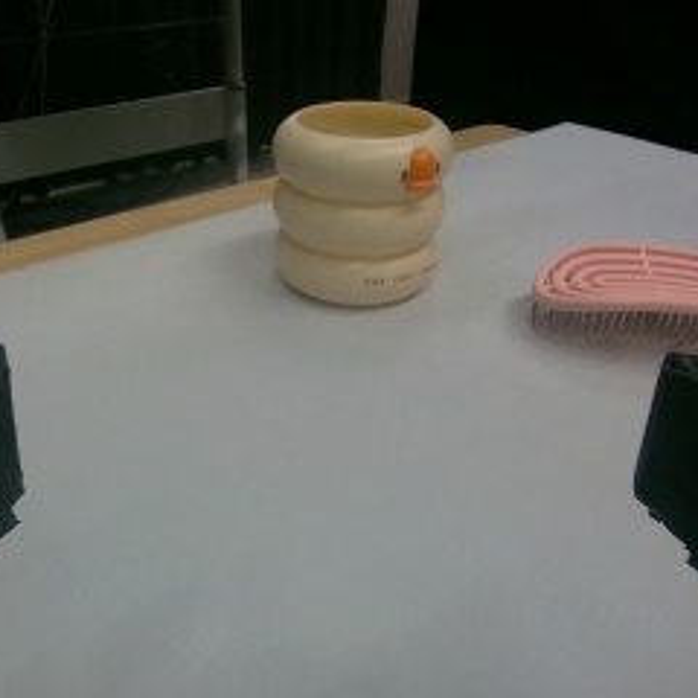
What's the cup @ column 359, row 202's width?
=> 9.6 centimetres
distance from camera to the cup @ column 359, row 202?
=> 33.8 centimetres
